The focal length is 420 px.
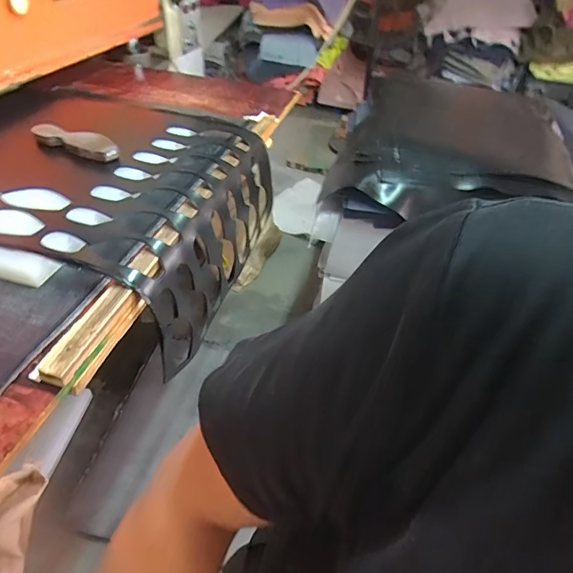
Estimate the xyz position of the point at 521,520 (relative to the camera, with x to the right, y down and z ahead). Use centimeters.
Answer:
(6.9, 6.9, 12.5)

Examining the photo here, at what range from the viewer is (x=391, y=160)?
1.179 m

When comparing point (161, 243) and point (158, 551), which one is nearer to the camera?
point (158, 551)

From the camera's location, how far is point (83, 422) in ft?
4.660

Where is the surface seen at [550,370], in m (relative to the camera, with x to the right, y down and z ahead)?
(0.078, 0.025, 0.125)

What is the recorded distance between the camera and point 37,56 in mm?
1066

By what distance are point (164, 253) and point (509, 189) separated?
90.7cm

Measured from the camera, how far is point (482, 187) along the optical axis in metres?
1.076

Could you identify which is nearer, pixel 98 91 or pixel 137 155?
pixel 137 155

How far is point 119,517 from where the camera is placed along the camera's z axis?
120.7cm

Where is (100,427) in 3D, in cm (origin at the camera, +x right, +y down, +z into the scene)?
(-63.8, 48.2, 145.1)

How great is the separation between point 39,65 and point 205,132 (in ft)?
1.613

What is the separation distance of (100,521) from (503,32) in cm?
289.9

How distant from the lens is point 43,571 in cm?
110.4

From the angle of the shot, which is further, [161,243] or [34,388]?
[161,243]

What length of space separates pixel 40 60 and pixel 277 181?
176.5 centimetres

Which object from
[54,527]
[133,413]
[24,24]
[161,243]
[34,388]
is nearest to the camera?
[34,388]

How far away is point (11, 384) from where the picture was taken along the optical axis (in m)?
0.499

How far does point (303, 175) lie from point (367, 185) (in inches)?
64.79

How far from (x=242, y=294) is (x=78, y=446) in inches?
35.10

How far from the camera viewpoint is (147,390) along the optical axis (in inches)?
56.56

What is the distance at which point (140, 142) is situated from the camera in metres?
0.976

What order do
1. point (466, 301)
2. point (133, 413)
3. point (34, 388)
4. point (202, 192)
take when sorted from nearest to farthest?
1. point (466, 301)
2. point (34, 388)
3. point (202, 192)
4. point (133, 413)
